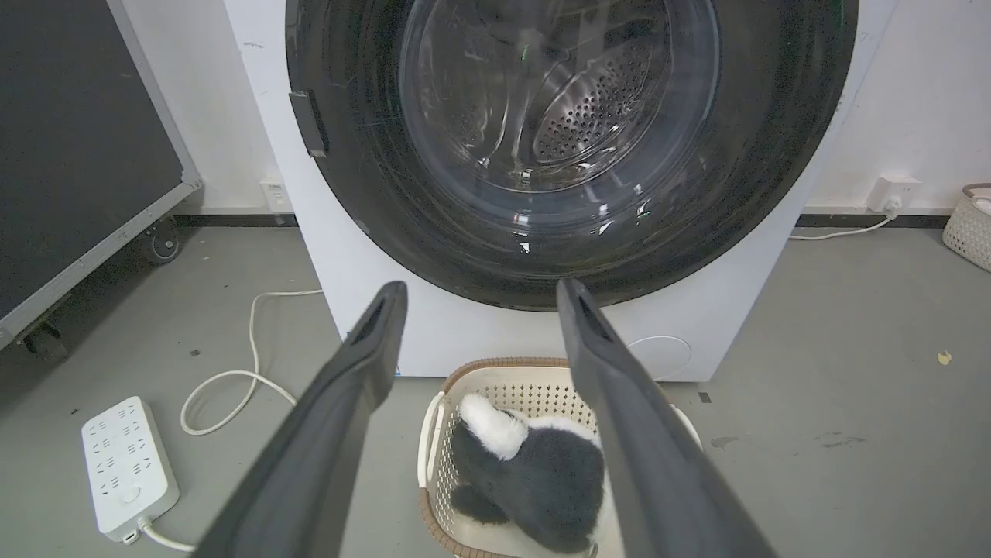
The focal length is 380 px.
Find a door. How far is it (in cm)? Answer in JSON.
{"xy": [363, 185], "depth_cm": 40.5}
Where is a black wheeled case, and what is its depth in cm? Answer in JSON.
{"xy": [78, 154], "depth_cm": 72.4}
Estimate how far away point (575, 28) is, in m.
0.359
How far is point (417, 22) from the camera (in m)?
0.352
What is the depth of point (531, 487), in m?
0.434
